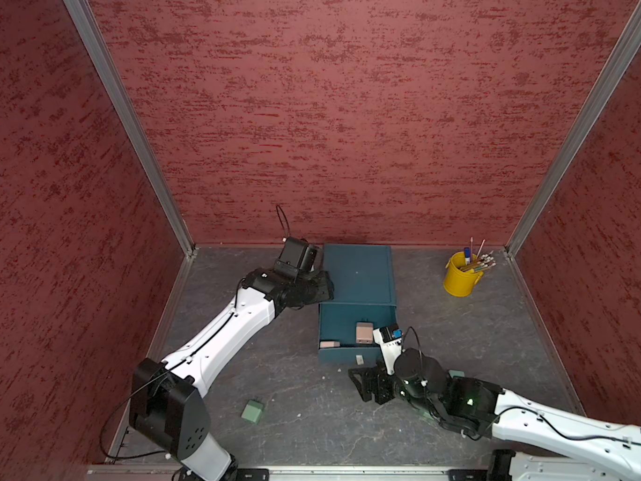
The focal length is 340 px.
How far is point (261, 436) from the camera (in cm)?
82.9
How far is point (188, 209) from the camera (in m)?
1.151
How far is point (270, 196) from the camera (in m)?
1.104
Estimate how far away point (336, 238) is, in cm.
124.9
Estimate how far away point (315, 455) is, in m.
0.802
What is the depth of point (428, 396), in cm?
56.2
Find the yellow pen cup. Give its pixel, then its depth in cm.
(459, 282), 105.9 cm
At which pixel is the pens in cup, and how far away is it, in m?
(479, 261), 0.973 m
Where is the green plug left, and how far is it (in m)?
(253, 411), 0.842 m
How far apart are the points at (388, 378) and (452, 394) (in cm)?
12.2
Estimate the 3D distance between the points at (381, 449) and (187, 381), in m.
0.552
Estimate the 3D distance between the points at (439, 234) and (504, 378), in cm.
53.5
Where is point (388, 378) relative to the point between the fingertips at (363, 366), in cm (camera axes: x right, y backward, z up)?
4.1, 9.8, 0.2
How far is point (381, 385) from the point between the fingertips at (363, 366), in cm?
10.6
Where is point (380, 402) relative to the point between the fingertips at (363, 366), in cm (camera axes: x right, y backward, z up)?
2.4, 10.3, -4.1
